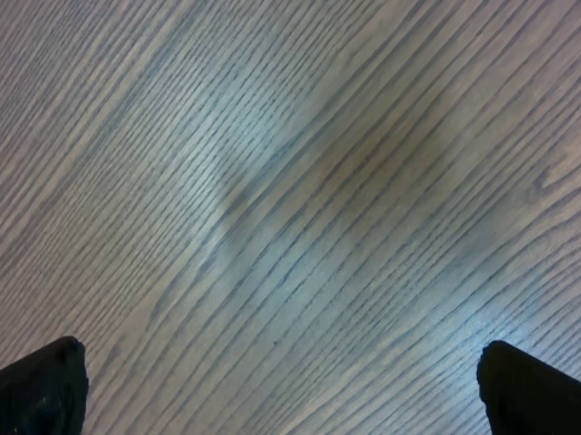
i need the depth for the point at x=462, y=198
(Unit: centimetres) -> About 22.0 centimeters.
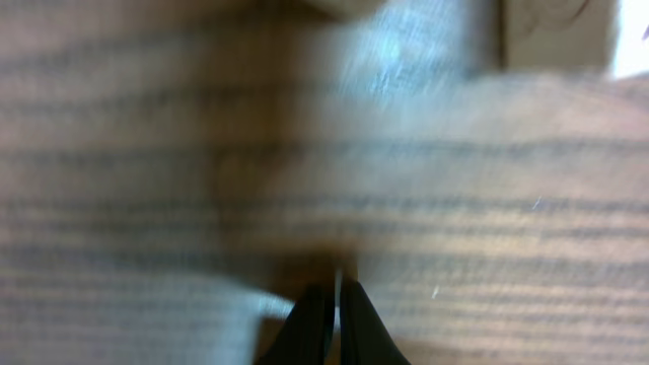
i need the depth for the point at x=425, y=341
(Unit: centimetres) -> About 10.6 centimeters.
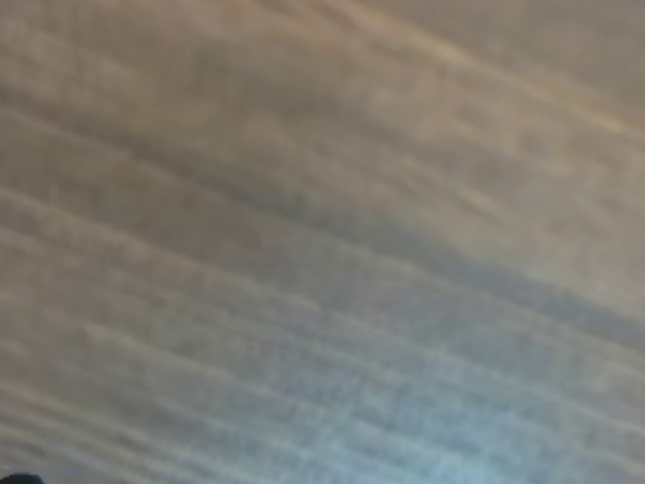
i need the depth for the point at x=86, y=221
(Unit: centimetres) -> About 16.6 centimeters.
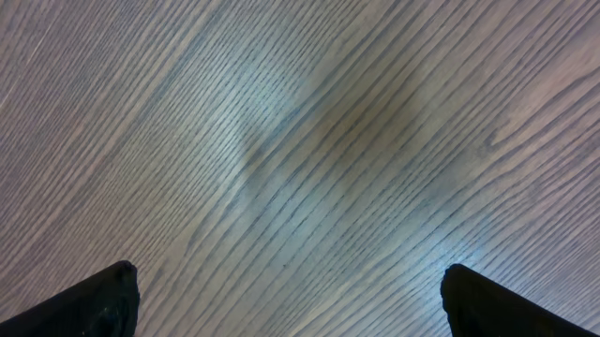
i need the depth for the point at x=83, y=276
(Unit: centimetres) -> About 25.7 centimeters.
